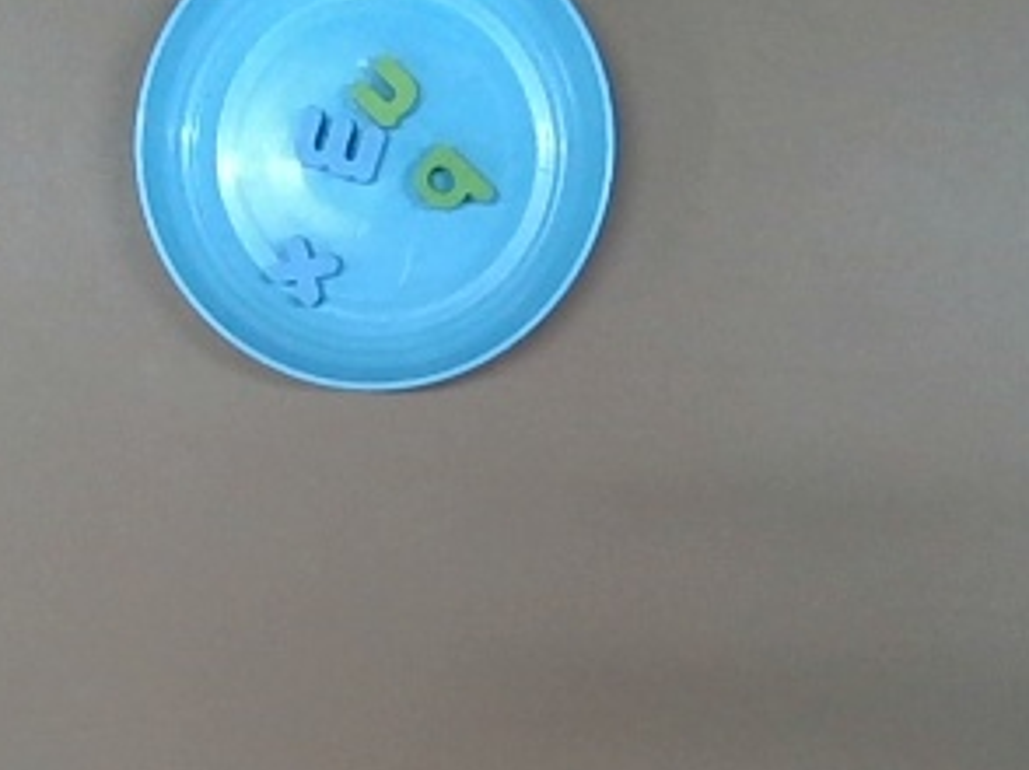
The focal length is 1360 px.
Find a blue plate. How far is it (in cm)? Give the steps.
Position in the image: (379, 113)
Edge pixels: (138, 143), (614, 143)
Size in pixels = 614 − 138 = 476 px
True size ≈ 19.9 cm
Depth = focal length × true size / size in pixels = 1360 × 19.9 / 476 = 56.9 cm
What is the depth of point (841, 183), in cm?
58.6
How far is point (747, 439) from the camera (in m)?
0.606
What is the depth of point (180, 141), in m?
0.576
